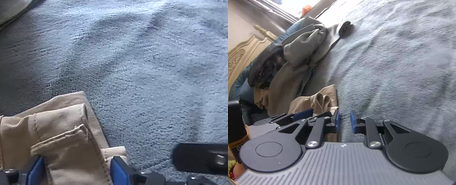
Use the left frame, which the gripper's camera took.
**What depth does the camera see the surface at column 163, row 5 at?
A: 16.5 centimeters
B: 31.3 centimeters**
B

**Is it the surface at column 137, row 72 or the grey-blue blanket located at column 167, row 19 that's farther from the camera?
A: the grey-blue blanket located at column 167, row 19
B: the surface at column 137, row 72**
A

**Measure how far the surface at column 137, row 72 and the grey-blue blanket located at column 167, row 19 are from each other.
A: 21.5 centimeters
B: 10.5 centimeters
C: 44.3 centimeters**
B

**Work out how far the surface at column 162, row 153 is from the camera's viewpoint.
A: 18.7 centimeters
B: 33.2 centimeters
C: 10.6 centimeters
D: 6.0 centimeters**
A

